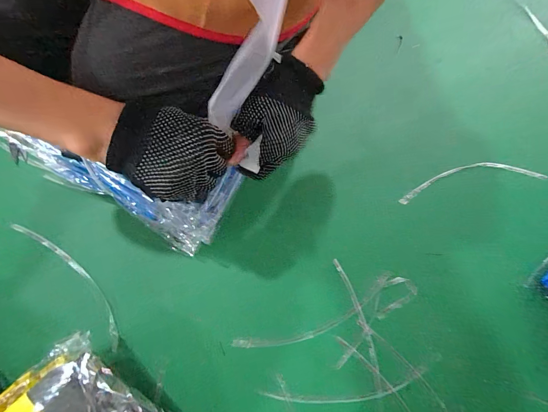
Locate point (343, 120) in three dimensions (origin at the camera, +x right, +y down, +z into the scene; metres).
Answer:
(0.148, -0.180, 0.596)

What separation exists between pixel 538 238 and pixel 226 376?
57.9 centimetres

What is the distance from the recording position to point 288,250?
0.487 m

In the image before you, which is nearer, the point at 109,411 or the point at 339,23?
the point at 339,23

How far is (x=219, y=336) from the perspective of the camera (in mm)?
447

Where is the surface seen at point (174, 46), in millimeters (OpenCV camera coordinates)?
(-92, -147, 262)

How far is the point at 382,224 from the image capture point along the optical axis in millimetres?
537

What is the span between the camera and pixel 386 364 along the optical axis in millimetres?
438

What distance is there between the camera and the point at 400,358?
441mm

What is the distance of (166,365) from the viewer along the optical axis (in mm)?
438

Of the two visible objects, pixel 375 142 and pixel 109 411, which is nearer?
pixel 109 411

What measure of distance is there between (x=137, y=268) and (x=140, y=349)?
0.409 feet

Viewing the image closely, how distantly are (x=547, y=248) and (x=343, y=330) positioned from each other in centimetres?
37.1

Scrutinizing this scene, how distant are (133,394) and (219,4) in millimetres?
458

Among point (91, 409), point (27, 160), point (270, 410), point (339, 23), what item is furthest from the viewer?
point (27, 160)

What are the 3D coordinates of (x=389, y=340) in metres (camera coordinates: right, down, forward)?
(0.182, 0.213, 0.446)

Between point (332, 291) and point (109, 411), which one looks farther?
point (332, 291)

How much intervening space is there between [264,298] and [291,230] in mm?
121

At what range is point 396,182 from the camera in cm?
57.3

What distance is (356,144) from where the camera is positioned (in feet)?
1.935

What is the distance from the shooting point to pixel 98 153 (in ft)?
0.760

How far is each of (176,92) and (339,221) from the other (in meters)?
0.343

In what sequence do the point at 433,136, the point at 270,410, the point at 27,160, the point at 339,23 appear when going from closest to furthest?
1. the point at 339,23
2. the point at 270,410
3. the point at 27,160
4. the point at 433,136
